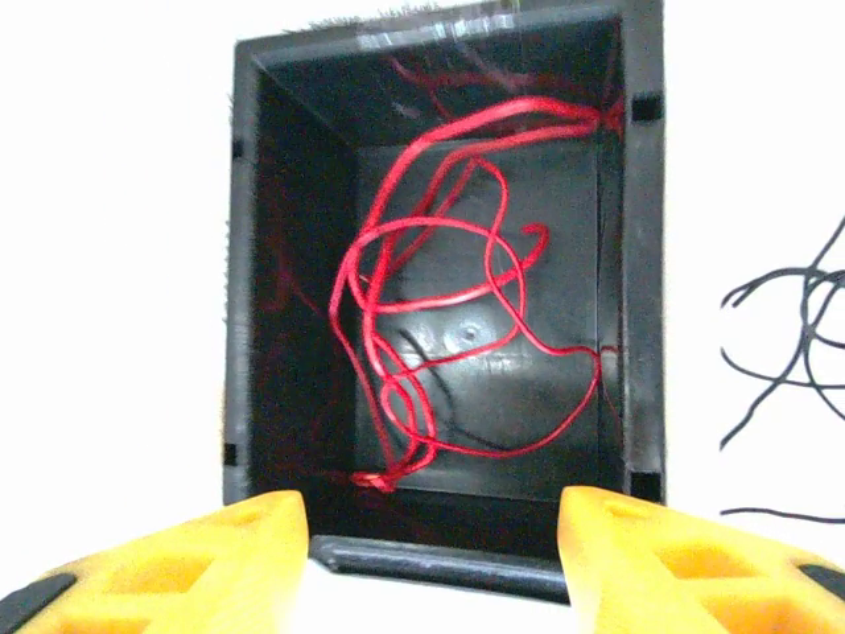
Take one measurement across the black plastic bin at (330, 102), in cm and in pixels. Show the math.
Actual size: about 11.7 cm
Opposite edges: (229, 299), (660, 299)
Size in pixels = 660 - 229 = 431 px
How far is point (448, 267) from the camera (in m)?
0.211
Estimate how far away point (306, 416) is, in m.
0.180
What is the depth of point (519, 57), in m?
0.146
